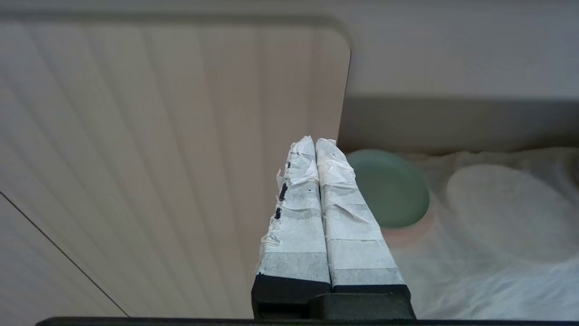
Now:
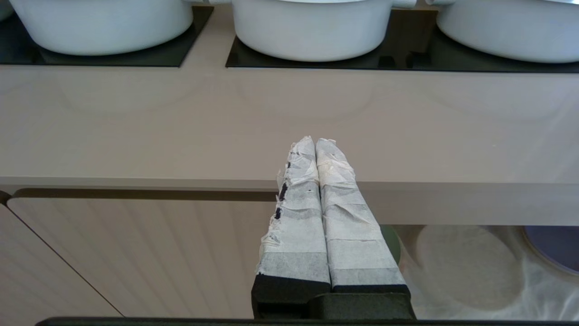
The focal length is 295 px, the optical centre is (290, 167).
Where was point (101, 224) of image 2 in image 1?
[46, 51]
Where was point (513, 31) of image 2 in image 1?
out of view
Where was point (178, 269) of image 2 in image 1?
[156, 147]
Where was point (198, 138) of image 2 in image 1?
out of view
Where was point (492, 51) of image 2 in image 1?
out of view
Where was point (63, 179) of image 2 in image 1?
out of view
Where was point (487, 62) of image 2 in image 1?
out of view
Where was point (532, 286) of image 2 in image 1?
out of view
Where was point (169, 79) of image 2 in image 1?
out of view
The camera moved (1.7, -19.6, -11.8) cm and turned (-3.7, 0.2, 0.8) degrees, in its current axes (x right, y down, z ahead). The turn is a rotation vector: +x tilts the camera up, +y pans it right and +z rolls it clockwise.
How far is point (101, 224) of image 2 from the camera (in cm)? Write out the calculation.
Match in image 1: (46, 51)
Lens distortion: small
With the camera's turn undone = (46, 51) rotated by (3.7, -0.2, -0.8) degrees = (36, 32)
Shift in y = 32 - 224 = -192 px
Pixels from centre = 32 - 167 = -135 px
Depth = (focal length * move down - pixels from centre * move ahead) / shift = (295 * (-19.6) - (-135) * (-11.8)) / (-192) = (-5782 - 1593) / (-192) = -7375 / (-192) = 38.4 cm
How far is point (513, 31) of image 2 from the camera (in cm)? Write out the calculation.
Match in image 1: out of view, so can't triangulate
Estimated depth ~ 49.0 cm
